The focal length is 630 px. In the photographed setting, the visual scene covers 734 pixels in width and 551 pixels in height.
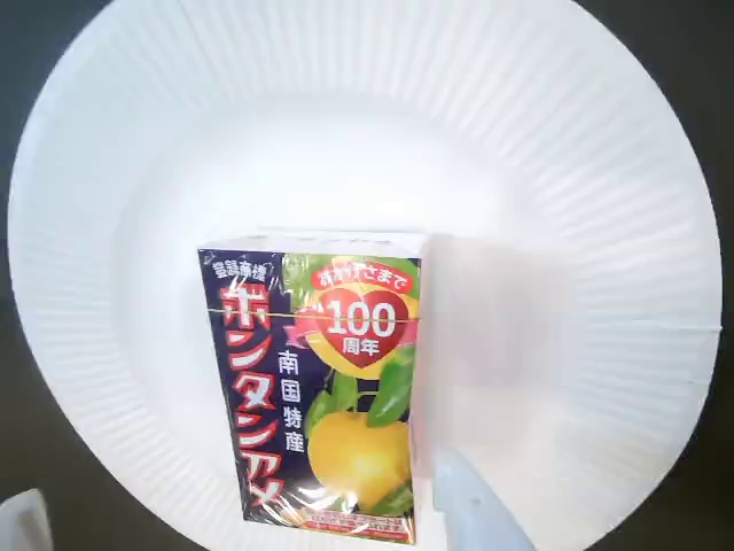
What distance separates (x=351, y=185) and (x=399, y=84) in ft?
0.09

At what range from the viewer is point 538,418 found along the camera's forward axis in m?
0.16

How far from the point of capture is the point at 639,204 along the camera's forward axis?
0.14 meters

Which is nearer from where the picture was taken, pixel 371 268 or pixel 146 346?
pixel 371 268

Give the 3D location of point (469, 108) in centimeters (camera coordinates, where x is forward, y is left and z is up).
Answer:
(13.6, -1.3, 3.6)

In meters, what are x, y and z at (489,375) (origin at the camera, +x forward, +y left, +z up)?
(0.159, -0.020, -0.027)

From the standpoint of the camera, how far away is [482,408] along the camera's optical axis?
163 millimetres

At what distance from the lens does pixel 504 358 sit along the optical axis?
0.16 m

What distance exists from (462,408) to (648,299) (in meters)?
0.06

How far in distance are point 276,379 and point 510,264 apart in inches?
2.44

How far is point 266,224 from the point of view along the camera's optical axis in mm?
154

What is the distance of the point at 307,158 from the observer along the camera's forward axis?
0.483 feet

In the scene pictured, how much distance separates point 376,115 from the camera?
141 mm

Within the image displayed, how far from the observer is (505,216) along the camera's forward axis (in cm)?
14.4

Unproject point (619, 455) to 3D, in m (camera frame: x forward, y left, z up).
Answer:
(0.161, -0.058, -0.051)

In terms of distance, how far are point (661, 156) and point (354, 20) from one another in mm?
76

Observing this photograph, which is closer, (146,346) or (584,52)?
(584,52)

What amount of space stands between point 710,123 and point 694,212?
2.2cm

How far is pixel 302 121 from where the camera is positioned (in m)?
0.14

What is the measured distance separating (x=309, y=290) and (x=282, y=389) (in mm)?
27
